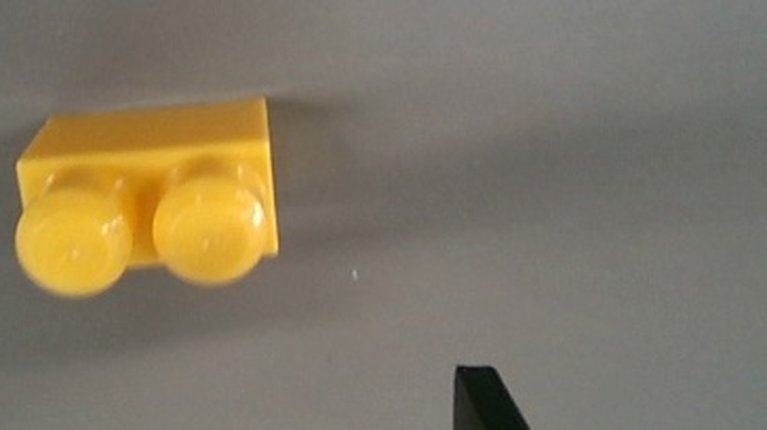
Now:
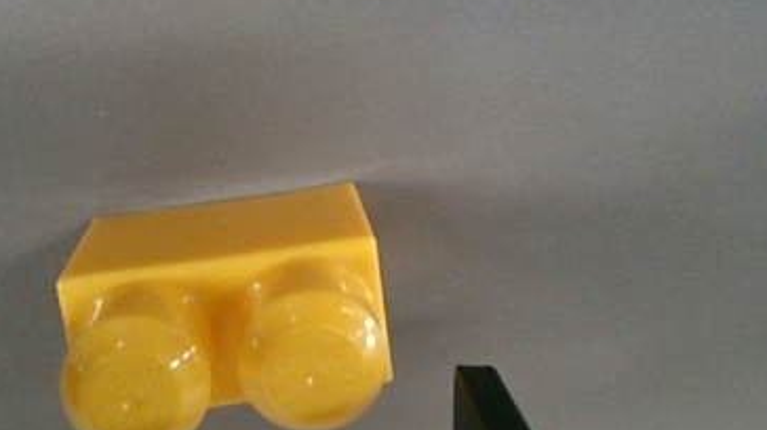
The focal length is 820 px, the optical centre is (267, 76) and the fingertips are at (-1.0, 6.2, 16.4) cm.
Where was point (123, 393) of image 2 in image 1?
[64, 249]
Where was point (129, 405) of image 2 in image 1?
[68, 258]
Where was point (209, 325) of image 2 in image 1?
[135, 201]
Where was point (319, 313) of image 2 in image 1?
[218, 195]
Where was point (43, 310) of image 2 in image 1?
[4, 183]
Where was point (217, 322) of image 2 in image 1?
[141, 199]
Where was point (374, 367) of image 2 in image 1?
[258, 240]
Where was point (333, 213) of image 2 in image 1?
[242, 121]
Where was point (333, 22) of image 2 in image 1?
out of view
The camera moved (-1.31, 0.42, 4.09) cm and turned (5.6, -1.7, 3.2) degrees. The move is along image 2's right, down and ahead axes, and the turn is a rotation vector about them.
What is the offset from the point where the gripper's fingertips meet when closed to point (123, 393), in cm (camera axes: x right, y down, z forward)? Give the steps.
Match in image 1: (64, 249)
Lens distortion: small
With the camera's turn undone = (64, 249) rotated by (-5.6, 1.7, -3.2) degrees = (97, 344)
Parallax in y = 344 - 393 = -49 px
Pixels from centre = 344 - 76 = 268 px
Depth = (focal length · move down - pixels from centre · move ahead) / parallax = (820 · 0.42 - 268 · 4.09) / (-49) = (344.4 - 1096.12) / (-49) = -751.72 / (-49) = 15.3 cm
Right of the camera = (x - centre x) · depth / focal length = (123 - 267) · 15.3 / 820 = -2.7 cm
Down from the camera = (y - centre y) · depth / focal length = (393 - 76) · 15.3 / 820 = 5.9 cm
From the fingertips = (right, down, depth) - fingertips = (-2.7, 5.9, 15.3) - (-1.0, 6.2, 16.4) = (-1.7, -0.3, -1.1) cm
Between the fingers? yes
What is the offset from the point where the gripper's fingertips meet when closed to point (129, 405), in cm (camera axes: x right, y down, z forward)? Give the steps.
Match in image 1: (68, 258)
Lens distortion: small
With the camera's turn undone = (68, 258) rotated by (-5.6, 1.7, -3.2) degrees = (101, 353)
Parallax in y = 353 - 405 = -52 px
Pixels from centre = 353 - 76 = 277 px
Depth = (focal length · move down - pixels from centre · move ahead) / parallax = (820 · 0.42 - 277 · 4.09) / (-52) = (344.4 - 1132.93) / (-52) = -788.53 / (-52) = 15.2 cm
Right of the camera = (x - centre x) · depth / focal length = (129 - 267) · 15.2 / 820 = -2.6 cm
Down from the camera = (y - centre y) · depth / focal length = (405 - 76) · 15.2 / 820 = 6.1 cm
From the fingertips = (right, down, depth) - fingertips = (-2.6, 6.1, 15.2) - (-1.0, 6.2, 16.4) = (-1.6, -0.1, -1.2) cm
Between the fingers? yes
